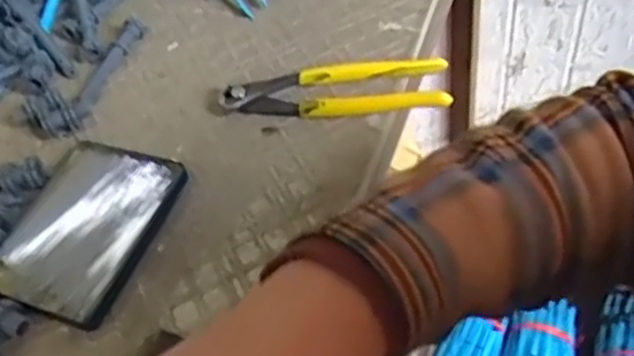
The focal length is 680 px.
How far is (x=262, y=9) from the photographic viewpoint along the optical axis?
1.875ft

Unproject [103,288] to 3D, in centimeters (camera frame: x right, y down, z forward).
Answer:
(-13.4, 7.0, 42.9)

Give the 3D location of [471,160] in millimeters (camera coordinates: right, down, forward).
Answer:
(63, -7, 277)

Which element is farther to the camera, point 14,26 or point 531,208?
point 14,26

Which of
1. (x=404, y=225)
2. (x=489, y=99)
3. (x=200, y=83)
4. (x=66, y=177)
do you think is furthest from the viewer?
(x=489, y=99)

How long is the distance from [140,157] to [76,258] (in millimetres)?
86

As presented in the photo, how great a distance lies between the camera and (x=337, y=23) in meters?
0.553

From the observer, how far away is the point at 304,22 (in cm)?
56.2

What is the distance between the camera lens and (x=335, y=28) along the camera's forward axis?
55.0cm

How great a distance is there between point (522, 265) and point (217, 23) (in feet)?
1.280

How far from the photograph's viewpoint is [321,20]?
55.7cm

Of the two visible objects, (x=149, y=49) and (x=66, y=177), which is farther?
(x=149, y=49)

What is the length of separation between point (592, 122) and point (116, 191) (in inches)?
12.30

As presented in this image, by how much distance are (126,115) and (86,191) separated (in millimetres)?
79

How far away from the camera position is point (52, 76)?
55.7 cm

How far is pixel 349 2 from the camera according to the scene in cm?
56.2

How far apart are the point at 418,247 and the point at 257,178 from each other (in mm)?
247

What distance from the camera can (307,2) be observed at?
0.568 metres

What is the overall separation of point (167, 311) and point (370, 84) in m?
0.222

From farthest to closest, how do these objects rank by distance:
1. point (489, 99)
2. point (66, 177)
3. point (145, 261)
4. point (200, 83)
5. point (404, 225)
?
point (489, 99) > point (200, 83) > point (66, 177) > point (145, 261) > point (404, 225)

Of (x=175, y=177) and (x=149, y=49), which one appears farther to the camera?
(x=149, y=49)

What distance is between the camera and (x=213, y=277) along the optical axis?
0.428m

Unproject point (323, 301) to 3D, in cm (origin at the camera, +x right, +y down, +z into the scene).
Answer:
(0.2, 4.1, 22.5)
